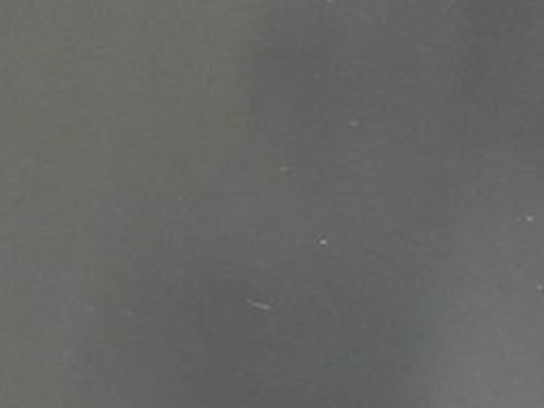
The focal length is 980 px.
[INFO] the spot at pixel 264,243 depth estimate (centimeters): 36
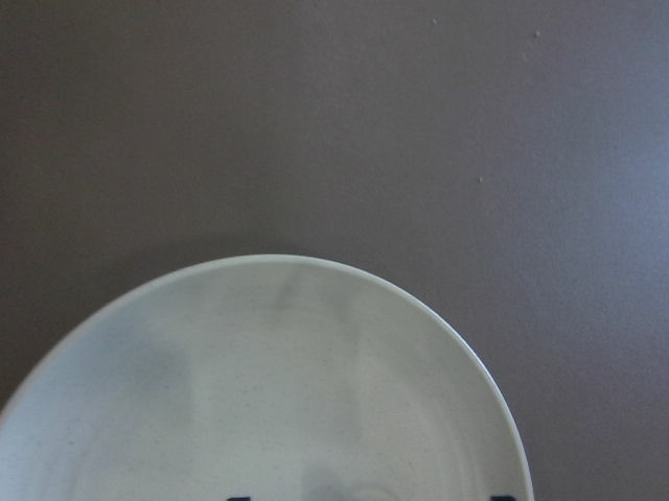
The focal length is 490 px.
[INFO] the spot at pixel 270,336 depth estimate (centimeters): 19
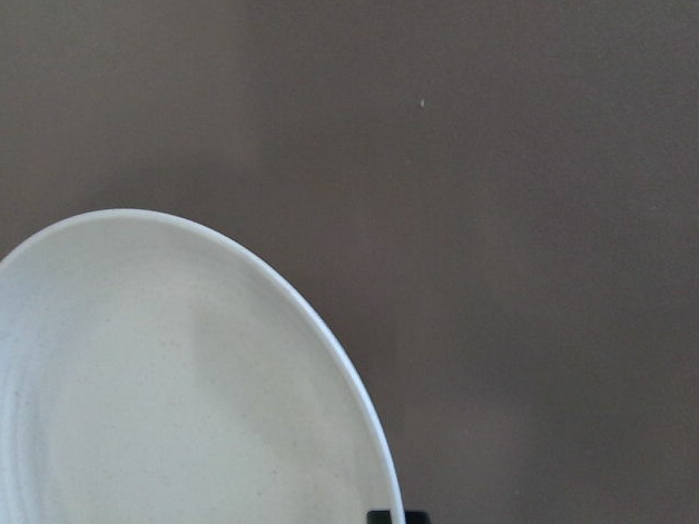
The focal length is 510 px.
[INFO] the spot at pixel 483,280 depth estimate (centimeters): 19
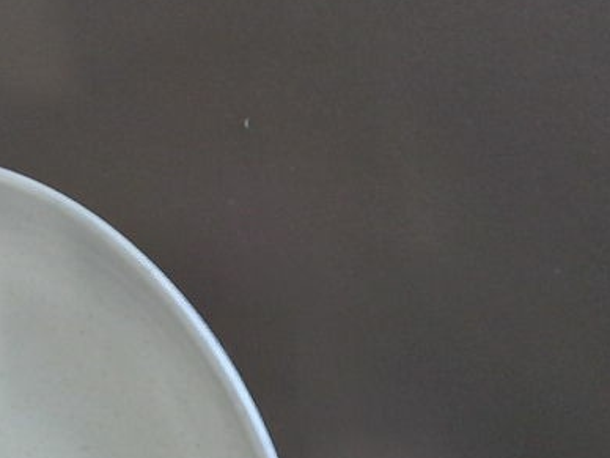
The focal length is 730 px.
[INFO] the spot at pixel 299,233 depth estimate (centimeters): 20
